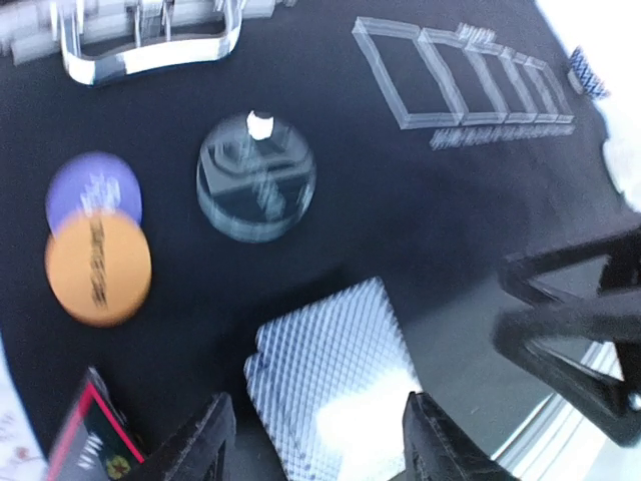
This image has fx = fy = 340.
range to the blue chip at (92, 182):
13.5 cm.
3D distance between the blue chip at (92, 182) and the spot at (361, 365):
14.9 cm.
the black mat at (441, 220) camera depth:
21.8 cm.
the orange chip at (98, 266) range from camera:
12.6 cm.
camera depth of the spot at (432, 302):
20.0 cm.
